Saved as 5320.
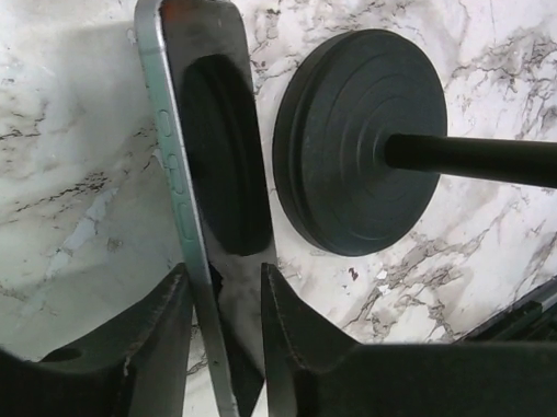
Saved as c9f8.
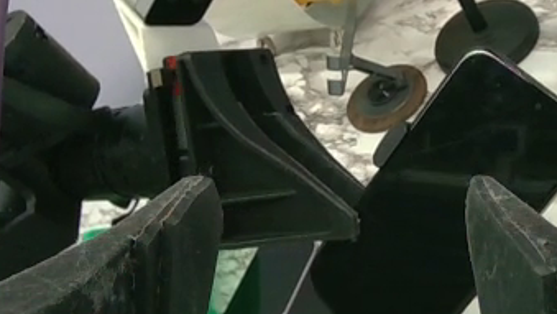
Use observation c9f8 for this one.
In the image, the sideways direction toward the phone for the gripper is right.
